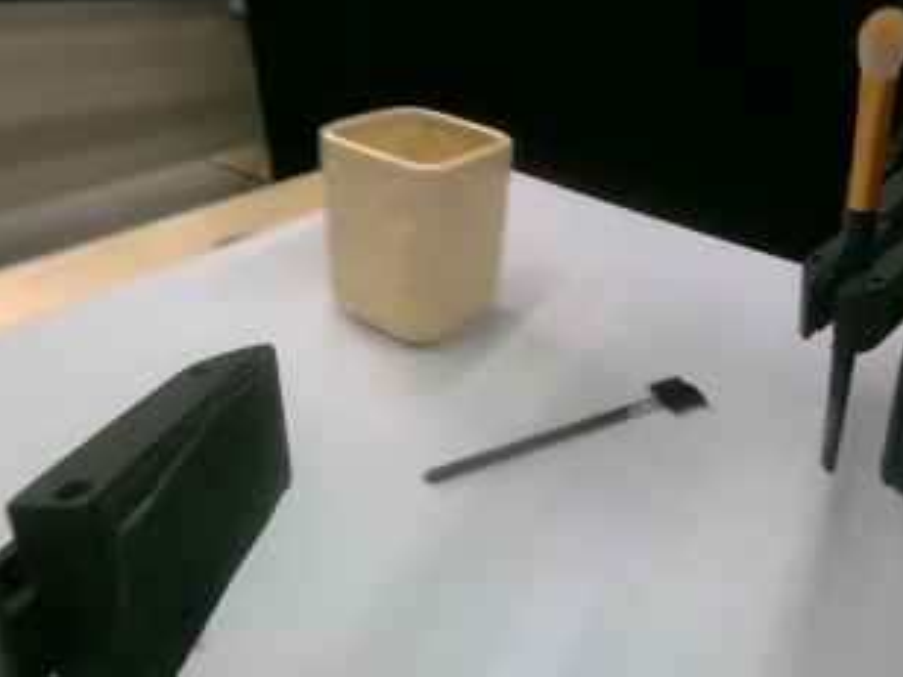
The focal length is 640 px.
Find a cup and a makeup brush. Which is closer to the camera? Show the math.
Cup: at (400, 244), depth ≈ 32.4 cm
Makeup brush: at (886, 33), depth ≈ 13.9 cm
Depths: 13.9 < 32.4
Answer: makeup brush
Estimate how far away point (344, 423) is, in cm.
30.8
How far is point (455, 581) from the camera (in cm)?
24.4
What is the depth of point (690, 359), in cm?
38.8
